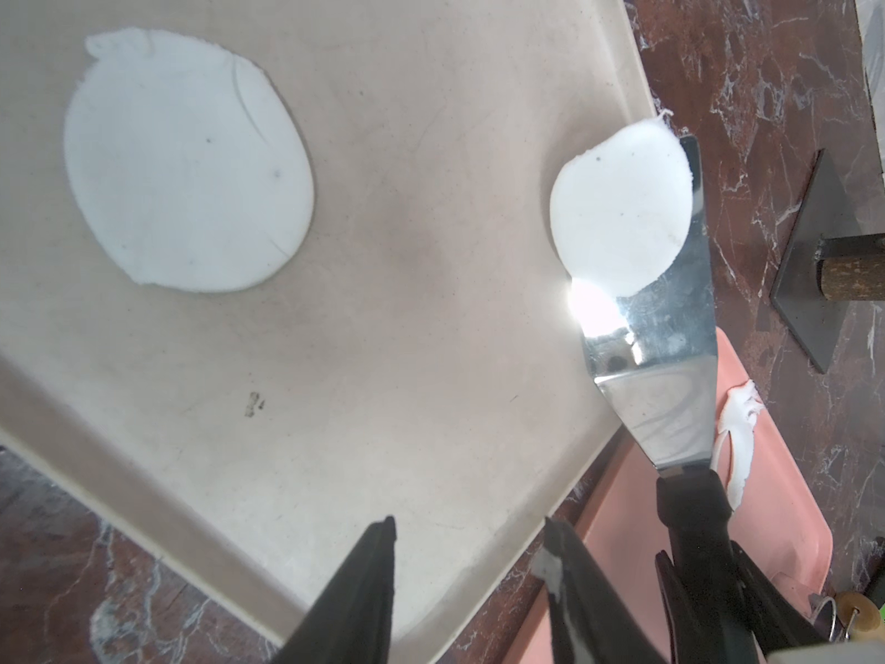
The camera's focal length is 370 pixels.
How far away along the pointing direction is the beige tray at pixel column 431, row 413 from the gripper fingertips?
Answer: 6.5 cm
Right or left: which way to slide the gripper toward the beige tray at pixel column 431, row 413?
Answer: left
